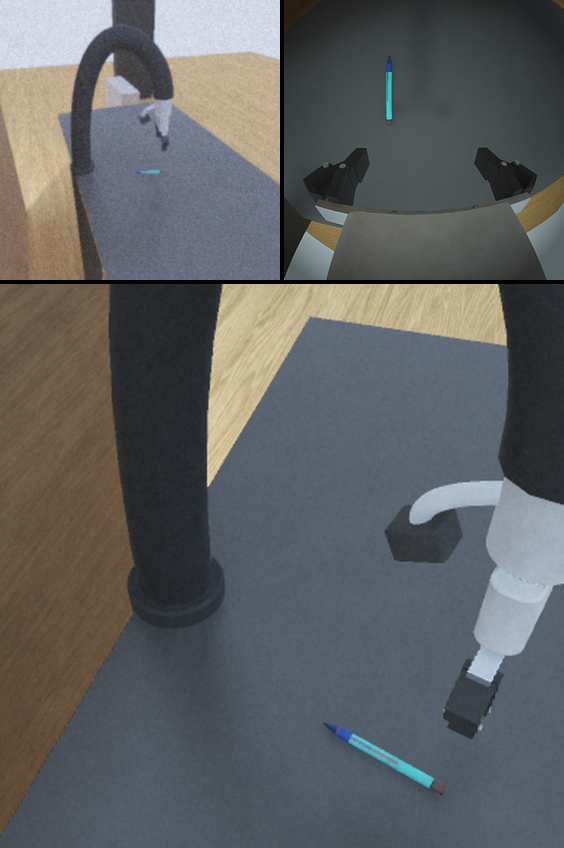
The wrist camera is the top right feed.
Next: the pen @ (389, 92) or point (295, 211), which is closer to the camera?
the pen @ (389, 92)
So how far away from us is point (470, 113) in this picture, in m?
0.193 m
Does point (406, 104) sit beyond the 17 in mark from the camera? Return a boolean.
false
